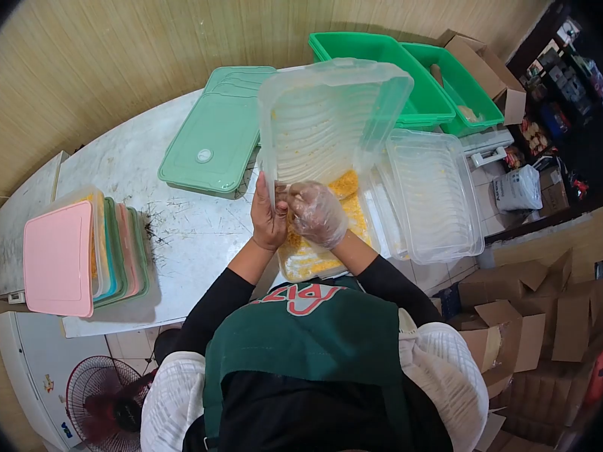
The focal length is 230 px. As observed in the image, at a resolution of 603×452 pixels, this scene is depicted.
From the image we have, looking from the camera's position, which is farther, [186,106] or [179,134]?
[186,106]

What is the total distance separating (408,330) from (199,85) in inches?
37.96

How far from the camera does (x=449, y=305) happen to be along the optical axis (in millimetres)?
1342

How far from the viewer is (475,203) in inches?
17.65

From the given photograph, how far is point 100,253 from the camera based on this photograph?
0.928 ft

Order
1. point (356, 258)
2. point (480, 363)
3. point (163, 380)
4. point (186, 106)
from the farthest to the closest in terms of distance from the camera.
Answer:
1. point (480, 363)
2. point (186, 106)
3. point (356, 258)
4. point (163, 380)

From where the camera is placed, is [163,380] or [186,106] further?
[186,106]

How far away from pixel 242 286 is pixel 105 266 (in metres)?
0.262

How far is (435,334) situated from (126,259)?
552 mm

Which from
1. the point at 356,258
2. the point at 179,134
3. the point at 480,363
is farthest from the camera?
the point at 480,363

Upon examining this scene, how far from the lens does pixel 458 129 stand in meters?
0.555

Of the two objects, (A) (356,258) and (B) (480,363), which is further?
(B) (480,363)

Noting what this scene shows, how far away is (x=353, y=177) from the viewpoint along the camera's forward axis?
49.4 cm

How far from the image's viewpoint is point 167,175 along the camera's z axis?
476mm

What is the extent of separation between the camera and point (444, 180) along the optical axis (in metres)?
0.487

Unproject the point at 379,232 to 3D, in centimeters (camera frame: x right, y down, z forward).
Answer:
(18.5, 1.4, 52.6)

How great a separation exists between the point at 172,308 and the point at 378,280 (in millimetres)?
447

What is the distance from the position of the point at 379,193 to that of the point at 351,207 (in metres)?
0.085

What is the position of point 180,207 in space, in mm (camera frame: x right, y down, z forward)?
(-289, -45, 499)

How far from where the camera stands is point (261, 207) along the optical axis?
0.340m

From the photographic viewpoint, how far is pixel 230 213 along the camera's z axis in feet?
1.669

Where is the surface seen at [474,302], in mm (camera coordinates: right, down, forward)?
(1140, 496, 1137)

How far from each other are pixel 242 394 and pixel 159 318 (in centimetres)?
41.4
